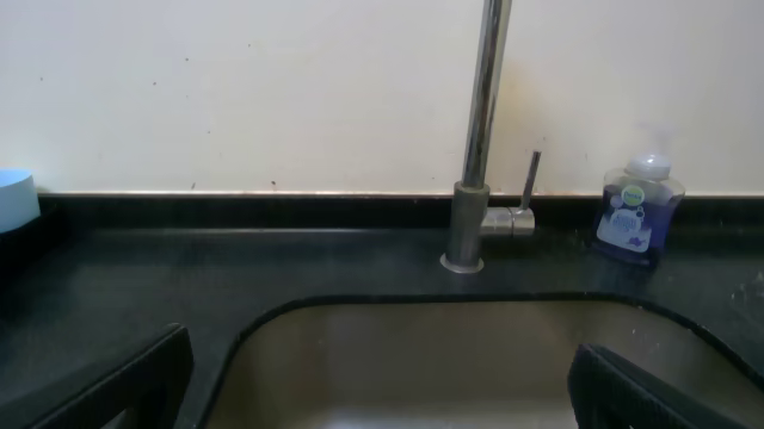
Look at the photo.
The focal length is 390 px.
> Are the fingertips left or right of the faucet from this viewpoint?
left
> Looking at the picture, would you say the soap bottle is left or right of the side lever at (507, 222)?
right
